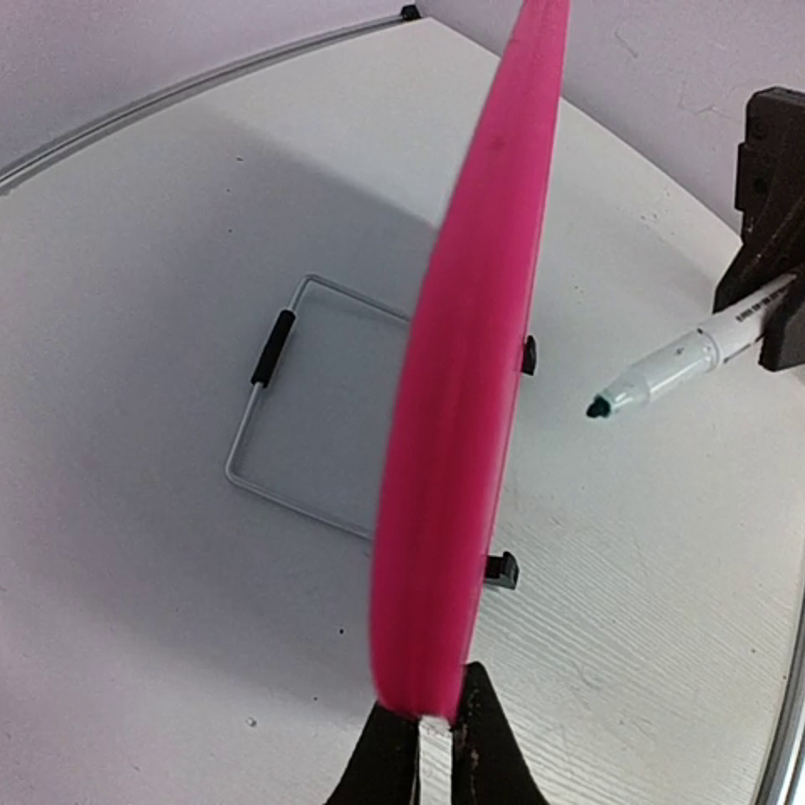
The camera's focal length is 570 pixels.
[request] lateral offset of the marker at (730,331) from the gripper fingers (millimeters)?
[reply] right by 60 millimeters
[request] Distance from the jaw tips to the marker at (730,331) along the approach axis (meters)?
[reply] ~0.042 meters
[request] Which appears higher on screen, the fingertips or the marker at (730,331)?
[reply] the marker at (730,331)
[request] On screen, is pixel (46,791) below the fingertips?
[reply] yes
